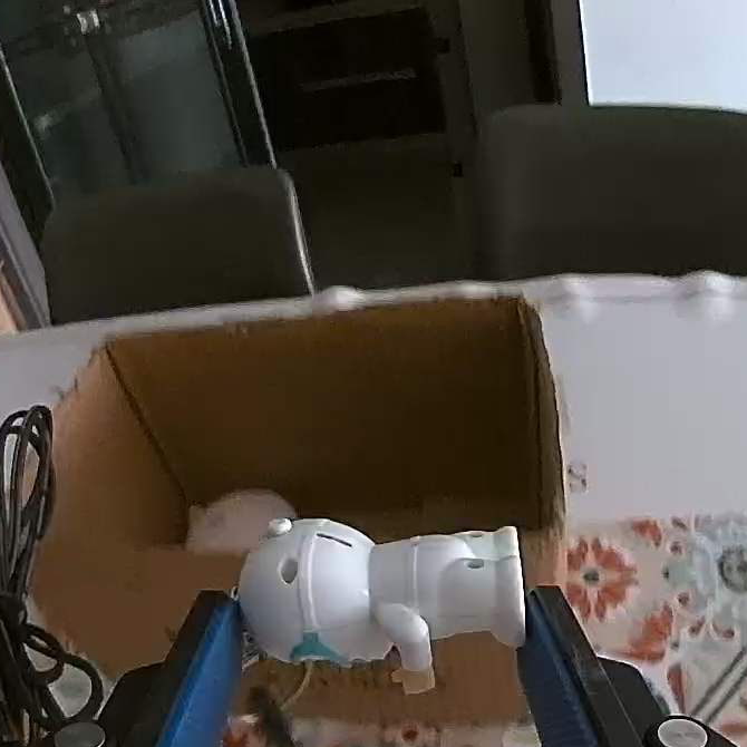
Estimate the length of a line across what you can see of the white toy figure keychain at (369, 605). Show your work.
True size ≈ 4.7 cm
Edge pixels: (238, 600), (523, 612)
Size in the image = √((523 - 238)² + (612 - 600)²) = 285 px
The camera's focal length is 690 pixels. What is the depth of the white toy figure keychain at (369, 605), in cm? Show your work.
Depth = focal length · true size / size in the image = 690 · 4.7 / 285 = 11.4 cm
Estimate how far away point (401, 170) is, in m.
2.920
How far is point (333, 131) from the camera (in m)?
3.217
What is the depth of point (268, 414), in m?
0.382
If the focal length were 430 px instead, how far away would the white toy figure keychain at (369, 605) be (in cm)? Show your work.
Depth = focal length · true size / size in the image = 430 · 4.7 / 285 = 7.1 cm
